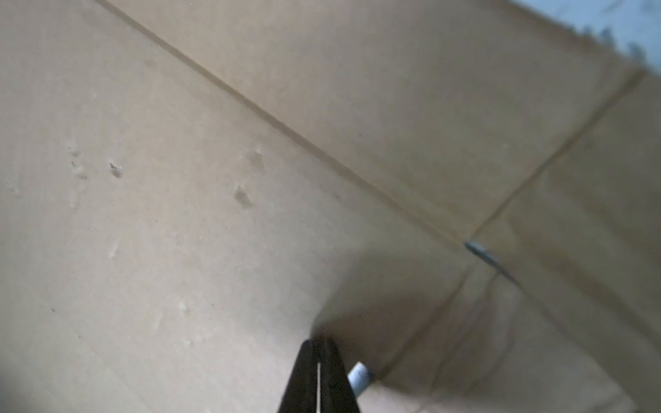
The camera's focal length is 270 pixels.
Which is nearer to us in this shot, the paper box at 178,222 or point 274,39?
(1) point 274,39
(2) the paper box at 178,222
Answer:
1
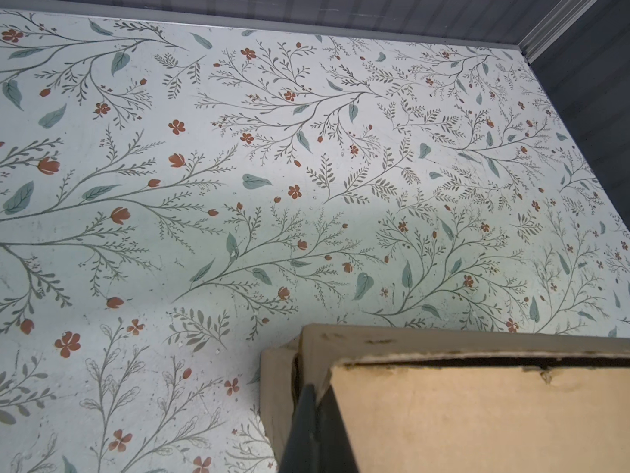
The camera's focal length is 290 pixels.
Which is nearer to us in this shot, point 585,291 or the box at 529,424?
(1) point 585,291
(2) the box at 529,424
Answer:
2
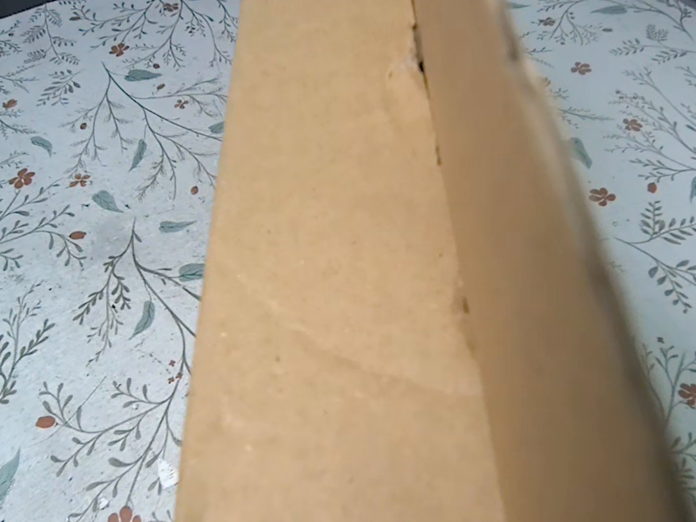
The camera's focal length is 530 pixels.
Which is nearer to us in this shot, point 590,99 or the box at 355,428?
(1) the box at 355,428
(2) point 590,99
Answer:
1
